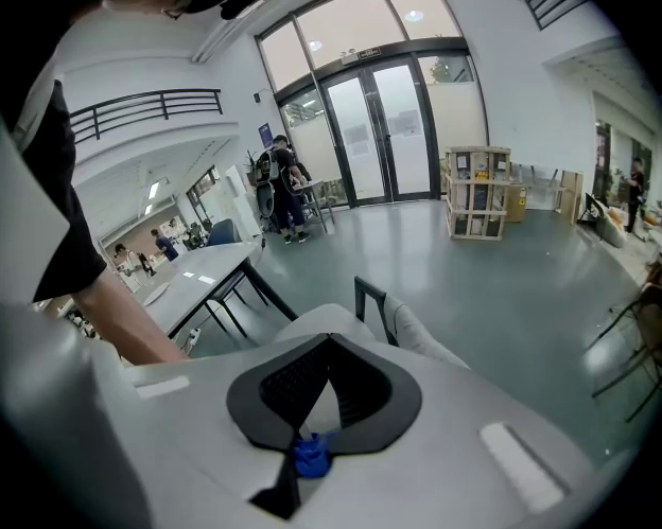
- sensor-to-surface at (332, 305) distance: 2 feet
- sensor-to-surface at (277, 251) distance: 8 feet
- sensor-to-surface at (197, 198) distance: 14 feet
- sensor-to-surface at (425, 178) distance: 8 feet
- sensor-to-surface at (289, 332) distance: 2 feet
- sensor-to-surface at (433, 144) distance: 6 feet
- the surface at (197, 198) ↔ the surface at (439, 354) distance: 22 feet
